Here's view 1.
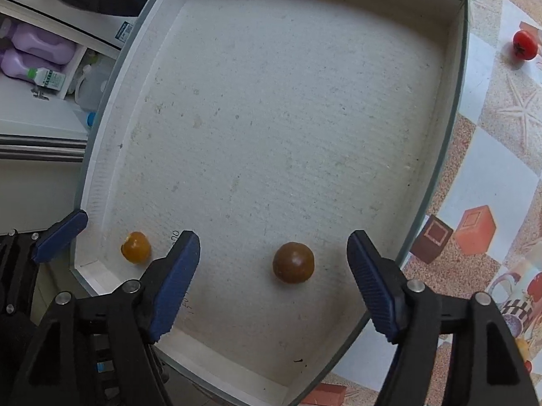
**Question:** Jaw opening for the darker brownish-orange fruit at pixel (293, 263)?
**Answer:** 2.3cm

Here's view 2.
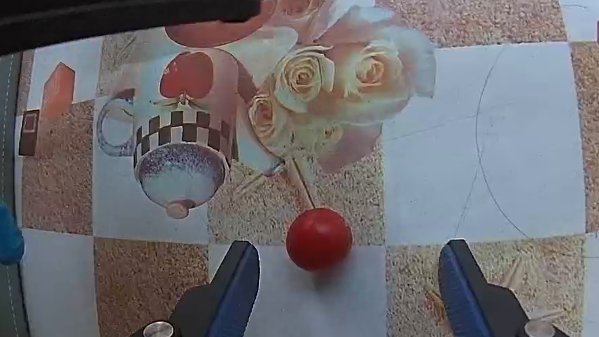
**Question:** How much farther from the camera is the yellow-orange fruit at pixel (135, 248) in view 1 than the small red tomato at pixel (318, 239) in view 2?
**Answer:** 4.2cm

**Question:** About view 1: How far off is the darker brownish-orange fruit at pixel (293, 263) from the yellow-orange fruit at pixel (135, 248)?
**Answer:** 11.5cm

